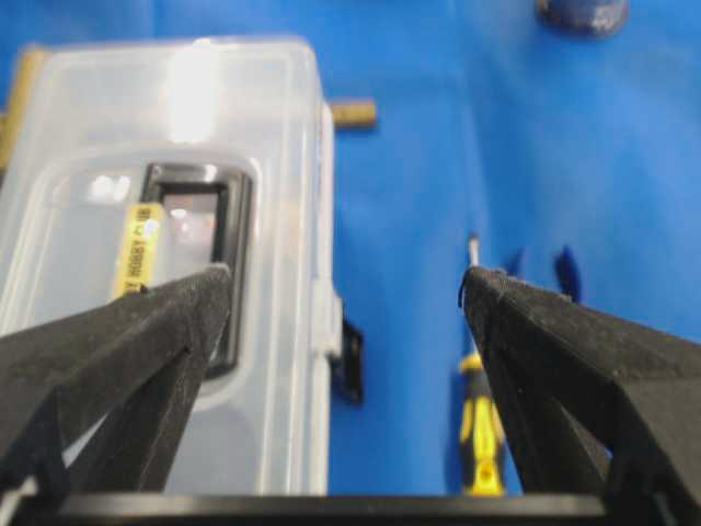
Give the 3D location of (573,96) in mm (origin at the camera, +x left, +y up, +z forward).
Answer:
(-182, 125, 537)

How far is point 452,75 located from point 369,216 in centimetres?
14.8

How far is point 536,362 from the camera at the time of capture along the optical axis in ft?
0.388

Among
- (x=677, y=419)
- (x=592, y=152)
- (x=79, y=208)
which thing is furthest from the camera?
(x=592, y=152)

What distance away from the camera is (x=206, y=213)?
1.202 feet

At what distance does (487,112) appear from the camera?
547 mm

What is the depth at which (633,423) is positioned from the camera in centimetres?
8.8

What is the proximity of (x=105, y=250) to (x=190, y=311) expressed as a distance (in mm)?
238

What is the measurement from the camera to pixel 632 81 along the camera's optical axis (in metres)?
0.536

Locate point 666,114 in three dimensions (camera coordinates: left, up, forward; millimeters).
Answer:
(-245, 108, 518)

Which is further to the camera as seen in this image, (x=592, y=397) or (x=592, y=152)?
(x=592, y=152)

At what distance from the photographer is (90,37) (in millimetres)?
603

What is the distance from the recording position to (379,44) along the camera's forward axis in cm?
58.6

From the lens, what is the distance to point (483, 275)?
0.152 m

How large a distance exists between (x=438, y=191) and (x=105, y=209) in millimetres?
249

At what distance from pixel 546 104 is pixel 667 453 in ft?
1.600

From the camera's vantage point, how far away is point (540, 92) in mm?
543

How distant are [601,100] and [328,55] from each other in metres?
0.222

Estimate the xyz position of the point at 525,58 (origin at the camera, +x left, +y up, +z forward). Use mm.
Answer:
(-153, 163, 567)

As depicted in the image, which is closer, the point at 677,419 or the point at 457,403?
the point at 677,419

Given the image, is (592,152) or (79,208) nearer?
(79,208)

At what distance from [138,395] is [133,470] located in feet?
0.053

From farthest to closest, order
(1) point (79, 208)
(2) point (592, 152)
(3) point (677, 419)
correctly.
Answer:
(2) point (592, 152), (1) point (79, 208), (3) point (677, 419)
